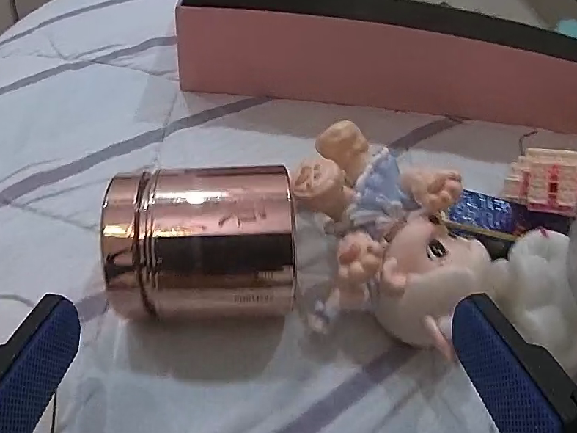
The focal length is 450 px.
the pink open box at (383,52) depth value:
19 centimetres
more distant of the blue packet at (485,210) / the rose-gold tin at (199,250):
the blue packet
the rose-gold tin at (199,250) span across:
5 centimetres
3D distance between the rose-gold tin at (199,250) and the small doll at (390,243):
5 centimetres
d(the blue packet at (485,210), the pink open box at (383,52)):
8 centimetres
